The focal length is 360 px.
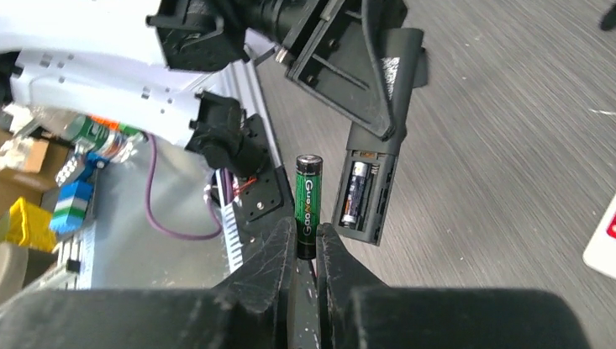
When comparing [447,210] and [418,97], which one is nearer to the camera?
[447,210]

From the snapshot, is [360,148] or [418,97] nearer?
[360,148]

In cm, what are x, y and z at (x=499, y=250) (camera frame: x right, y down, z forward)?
(20.1, 7.9, 37.3)

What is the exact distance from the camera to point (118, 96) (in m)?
0.437

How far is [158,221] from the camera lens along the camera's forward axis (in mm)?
688

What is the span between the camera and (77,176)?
815 millimetres

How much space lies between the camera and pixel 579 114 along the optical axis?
387 mm

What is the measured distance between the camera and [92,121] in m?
0.781

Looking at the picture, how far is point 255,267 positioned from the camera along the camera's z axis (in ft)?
0.300

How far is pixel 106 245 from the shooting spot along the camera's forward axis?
2.430 feet

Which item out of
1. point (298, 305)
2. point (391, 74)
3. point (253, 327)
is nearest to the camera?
point (253, 327)

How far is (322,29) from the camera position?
0.261 meters

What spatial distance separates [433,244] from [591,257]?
146 millimetres

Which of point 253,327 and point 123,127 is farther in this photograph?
point 123,127

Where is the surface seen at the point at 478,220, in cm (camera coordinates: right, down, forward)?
(18.9, 5.1, 39.6)

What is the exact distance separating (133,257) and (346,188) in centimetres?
57.4

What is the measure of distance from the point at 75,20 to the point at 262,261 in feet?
1.142

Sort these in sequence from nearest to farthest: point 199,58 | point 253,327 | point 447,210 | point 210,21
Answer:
1. point 253,327
2. point 210,21
3. point 199,58
4. point 447,210

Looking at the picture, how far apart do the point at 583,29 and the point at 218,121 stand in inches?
18.25

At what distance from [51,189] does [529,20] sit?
338.3 centimetres

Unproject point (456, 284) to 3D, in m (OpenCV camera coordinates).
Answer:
(0.159, 0.118, 0.381)

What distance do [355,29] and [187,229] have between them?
487 mm

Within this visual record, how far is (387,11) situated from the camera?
278mm
